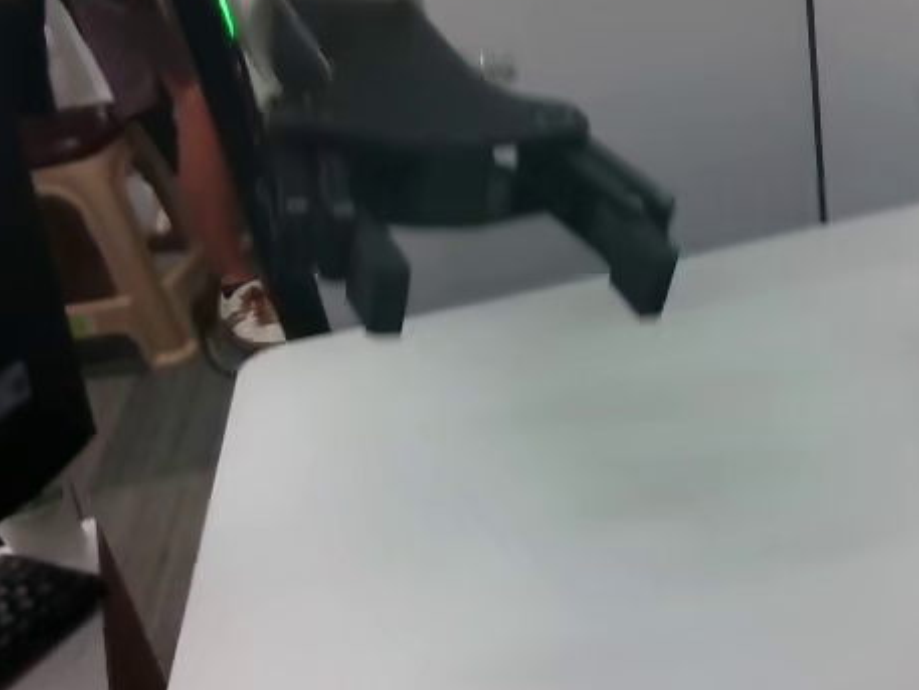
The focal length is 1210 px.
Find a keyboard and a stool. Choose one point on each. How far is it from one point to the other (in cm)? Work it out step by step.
Keyboard: pixel (23, 604), depth ≈ 93.0 cm
Stool: pixel (81, 151), depth ≈ 232.4 cm
Offset across the image ≈ 82.5 cm
Depth offset = 232.4 - 93.0 = 139.4 cm
Distance = √(offset across the image² + depth offset²) = √(82.5² + 139.4²) = 162.0 cm
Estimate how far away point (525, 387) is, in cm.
70.6
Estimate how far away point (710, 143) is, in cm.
91.6
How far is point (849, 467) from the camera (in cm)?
58.8
